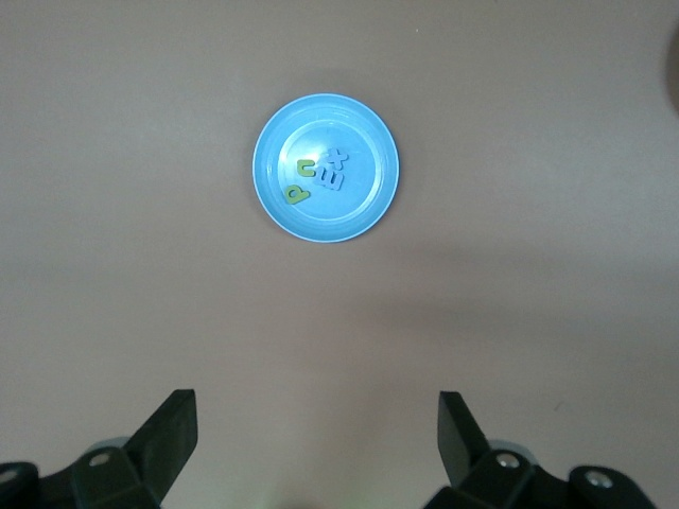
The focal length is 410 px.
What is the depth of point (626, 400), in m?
0.646
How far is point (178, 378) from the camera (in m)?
0.638
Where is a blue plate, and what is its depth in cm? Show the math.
Position in the image: (326, 156)
Edges: (325, 93), (325, 242)
Apparent size = 242 - 93 = 149 px
Real size ~ 19.9 cm
Depth = focal length * real size / apparent size = 410 * 19.9 / 149 = 54.8 cm
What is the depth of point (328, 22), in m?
0.550
